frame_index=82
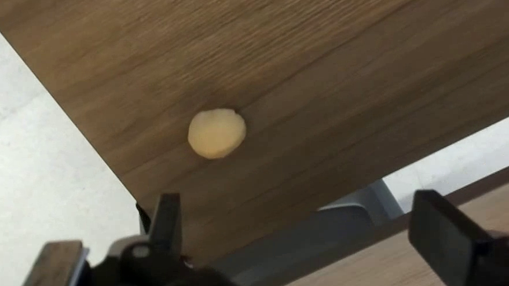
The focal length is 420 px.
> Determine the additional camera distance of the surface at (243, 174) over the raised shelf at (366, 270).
The surface at (243, 174) is 98 millimeters farther back.
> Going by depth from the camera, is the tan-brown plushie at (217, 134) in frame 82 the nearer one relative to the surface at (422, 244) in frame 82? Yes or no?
no
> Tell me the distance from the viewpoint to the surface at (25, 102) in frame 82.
That's 1044 millimeters.
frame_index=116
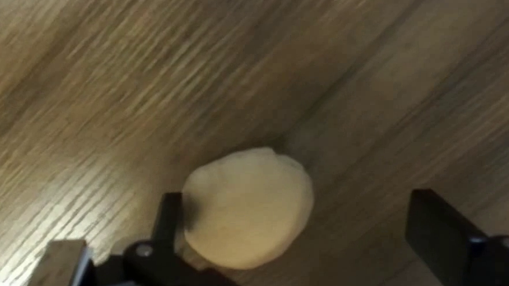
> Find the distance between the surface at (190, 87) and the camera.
The depth is 159 millimeters.
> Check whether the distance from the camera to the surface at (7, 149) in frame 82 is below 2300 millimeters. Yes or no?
yes
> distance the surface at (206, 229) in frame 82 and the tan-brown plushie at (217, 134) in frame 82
Straight line: 130 millimeters.
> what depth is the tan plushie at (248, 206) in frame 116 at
Close to 153 millimeters.
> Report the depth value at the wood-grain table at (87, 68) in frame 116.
Maybe 152 millimeters.
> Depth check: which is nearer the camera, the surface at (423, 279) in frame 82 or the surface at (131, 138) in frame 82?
The surface at (423, 279) in frame 82 is nearer.
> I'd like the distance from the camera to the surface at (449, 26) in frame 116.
The camera is 161 millimeters from the surface at (449, 26) in frame 116.
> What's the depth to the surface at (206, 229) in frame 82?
I'd say 443 millimeters.
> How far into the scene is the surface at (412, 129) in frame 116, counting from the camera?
Looks like 176 millimeters.
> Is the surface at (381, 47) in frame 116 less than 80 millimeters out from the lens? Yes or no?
no
